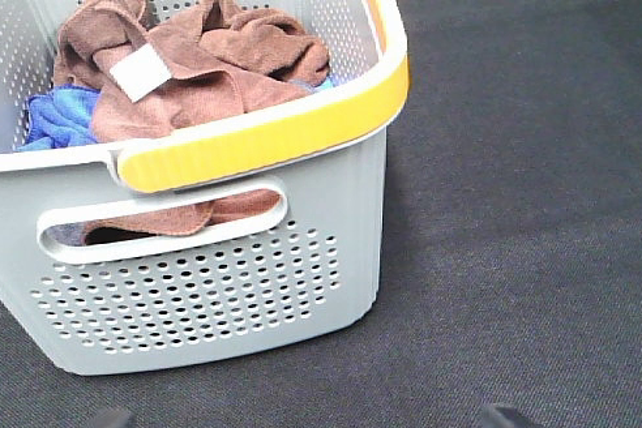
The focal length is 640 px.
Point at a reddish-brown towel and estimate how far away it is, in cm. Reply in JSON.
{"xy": [230, 76], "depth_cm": 45.1}
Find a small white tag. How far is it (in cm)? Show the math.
Location: (144, 71)
Edges: (120, 87), (161, 58)
Span in the image = sqrt((161 - 120)^2 + (87 - 58)^2) = 50 px
Real span: about 3.4 cm
Depth = focal length * real span / span in the image = 640 * 3.4 / 50 = 43.5 cm
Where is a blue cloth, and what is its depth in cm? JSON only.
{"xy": [50, 116], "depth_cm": 48.8}
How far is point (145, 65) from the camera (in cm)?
44.7
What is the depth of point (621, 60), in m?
0.609
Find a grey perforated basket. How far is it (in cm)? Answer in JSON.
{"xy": [200, 294], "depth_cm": 37.1}
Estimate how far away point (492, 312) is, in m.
0.438
